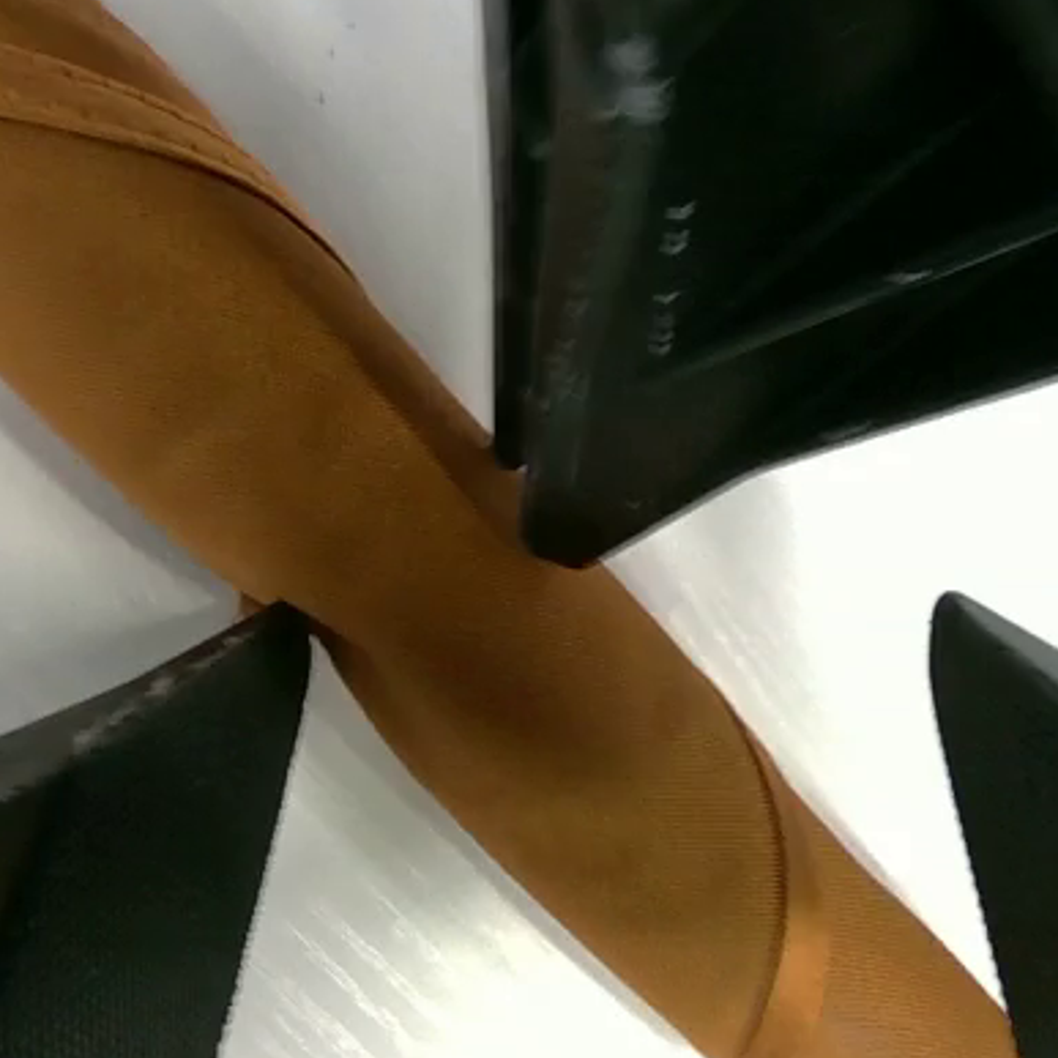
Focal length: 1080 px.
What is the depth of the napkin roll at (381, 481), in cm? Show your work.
True size ≈ 3.7 cm
Edges: (256, 599), (461, 406)
Size in pixels = √((461 - 256)² + (599 - 406)²) = 282 px
Depth = focal length · true size / size in pixels = 1080 · 3.7 / 282 = 14.2 cm
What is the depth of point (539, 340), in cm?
10.6
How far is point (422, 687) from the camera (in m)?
0.141
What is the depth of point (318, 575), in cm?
13.5
